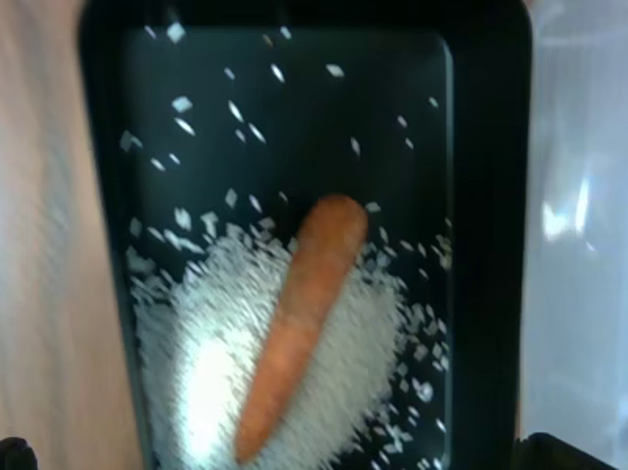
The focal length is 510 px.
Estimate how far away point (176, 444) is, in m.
0.236
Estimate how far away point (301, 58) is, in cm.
22.0
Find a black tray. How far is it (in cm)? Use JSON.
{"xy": [415, 49], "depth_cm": 24.0}
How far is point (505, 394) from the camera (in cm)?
26.4
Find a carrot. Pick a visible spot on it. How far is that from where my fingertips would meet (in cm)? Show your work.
Where the fingertips would meet: pixel (265, 463), depth: about 9.5 cm
Carrot: pixel (335, 224), depth: about 21.4 cm
Ahead = object depth - fingertip depth = 21.4 - 9.5 = 11.9 cm
Right of the fingertips: about 2.8 cm
Down from the fingertips: about -5.8 cm
Straight-line distance = sqrt(ahead^2 + right^2 + down^2) = sqrt(11.9^2 + 2.8^2 + (-5.8)^2) = 13.5 cm
